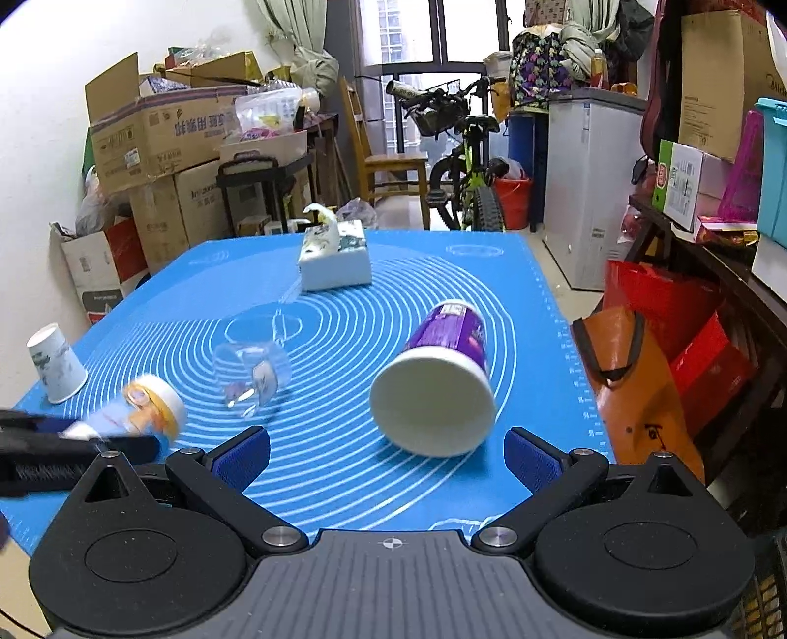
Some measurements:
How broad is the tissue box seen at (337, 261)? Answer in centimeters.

8.9 centimeters.

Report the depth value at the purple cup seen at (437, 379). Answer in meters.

0.224 meters.

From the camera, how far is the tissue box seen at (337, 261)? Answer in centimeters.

46.3 centimeters.

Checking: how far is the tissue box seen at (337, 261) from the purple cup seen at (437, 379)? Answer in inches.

11.4 inches.

